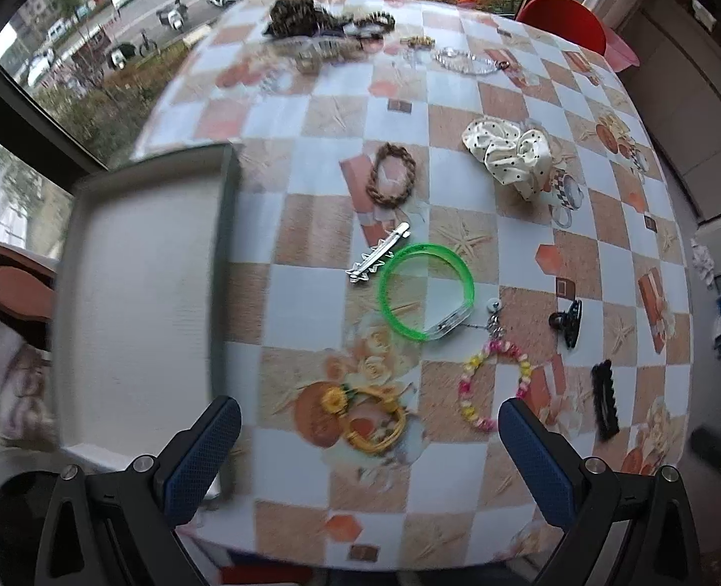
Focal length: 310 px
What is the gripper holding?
Nothing, it's empty.

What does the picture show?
A gripper over a checkered tablecloth with hair accessories, bracelets and an empty tray on it.

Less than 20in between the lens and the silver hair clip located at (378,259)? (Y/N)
Y

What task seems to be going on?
It looks like small accessories are about to be sorted or put into the tray.

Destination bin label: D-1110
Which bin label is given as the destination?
The destination bin label is D-1110.

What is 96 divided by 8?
12

